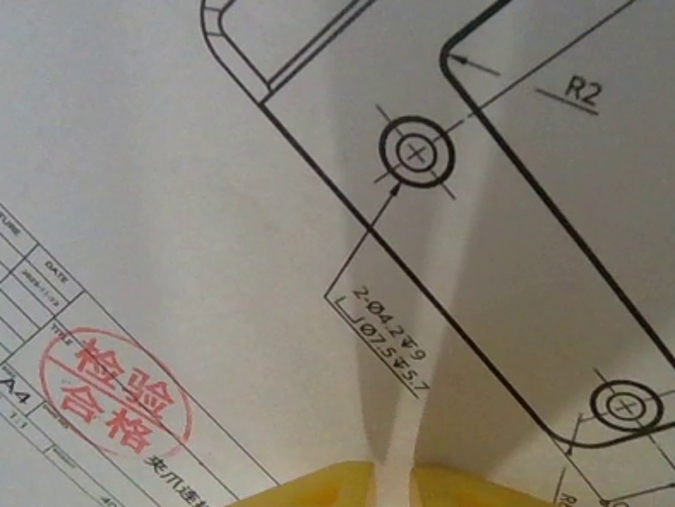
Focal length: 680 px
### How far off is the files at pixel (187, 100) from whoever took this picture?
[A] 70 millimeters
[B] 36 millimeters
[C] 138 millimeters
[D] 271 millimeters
A

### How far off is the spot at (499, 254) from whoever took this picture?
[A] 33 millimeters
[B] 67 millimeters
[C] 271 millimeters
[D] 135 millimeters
B

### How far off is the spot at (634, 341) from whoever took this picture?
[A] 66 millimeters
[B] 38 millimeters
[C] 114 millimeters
A

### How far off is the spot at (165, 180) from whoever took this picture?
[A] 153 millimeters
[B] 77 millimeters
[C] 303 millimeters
B

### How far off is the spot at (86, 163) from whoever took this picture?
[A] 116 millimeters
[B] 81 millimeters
B

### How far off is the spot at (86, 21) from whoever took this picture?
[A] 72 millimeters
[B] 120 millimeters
A

